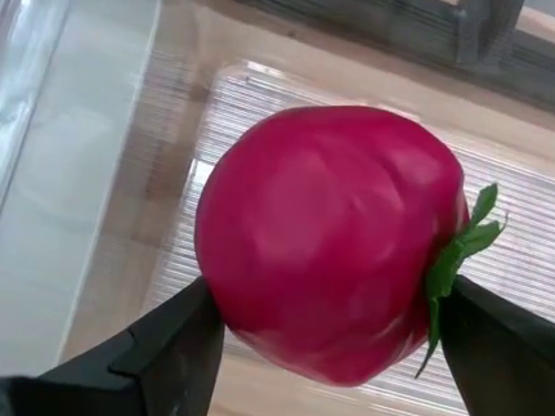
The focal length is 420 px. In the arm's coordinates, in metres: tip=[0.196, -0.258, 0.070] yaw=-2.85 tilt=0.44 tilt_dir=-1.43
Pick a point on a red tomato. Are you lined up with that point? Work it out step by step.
Red tomato: at (327, 240)
Spot straight below the gripper: (331, 293)
Error right in the image ≈ -0.007 m
Error up in the image ≈ 0.012 m
Image right, in the arm's axes = (cos(yaw), sin(yaw)) = (cos(-2.85), sin(-2.85)) = (-0.958, -0.287)
Image up, in the arm's axes = (-sin(yaw), cos(yaw)) = (0.287, -0.958)
Move = error right × image right + error up × image up = -0.007 × (-0.958, -0.287) + 0.012 × (0.287, -0.958) = (0.010, -0.009) m
Target = tip + move = (0.196, -0.258) + (0.010, -0.009) = (0.206, -0.267) m
Length of the move = √(0.010² + (-0.009)²) = 0.013 m
Lined up (within 0.02 m)? 0.013 < 0.02, so yes
